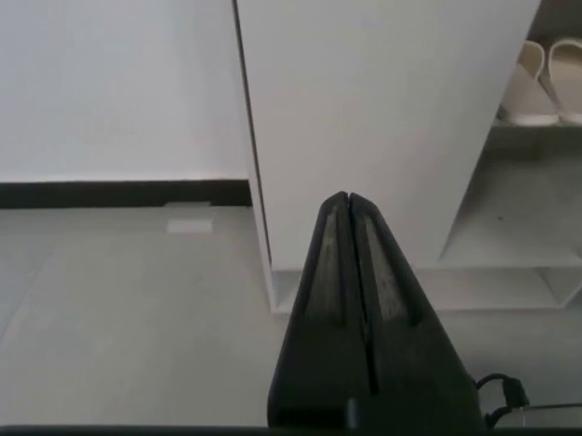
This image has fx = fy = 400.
**Question:** Depth of the surface at (353,78) from the viewer, in metres? Tell me briefly.
**Answer:** About 0.310 meters from the camera.

**Question:** Say the depth of the surface at (277,311). In metres, please. Tell me briefly.
**Answer:** 0.531 meters.

**Question:** The surface at (270,344) — depth, in metres? Tell me briefly.
**Answer:** Close to 0.517 meters.

**Question:** If I drew a straight line from the surface at (277,311) to the surface at (270,344), how long would it be, in metres? Tell me briefly.
**Answer:** Around 0.043 meters, point to point.

**Question:** Could you estimate how far the surface at (420,251) is from the camera, in metres? Tell me briefly.
**Answer:** The depth is 0.467 meters.

**Question:** Give the 3D distance separating the surface at (420,251) and the surface at (353,78). In metres, please. Tell me briefly.
**Answer:** approx 0.242 meters

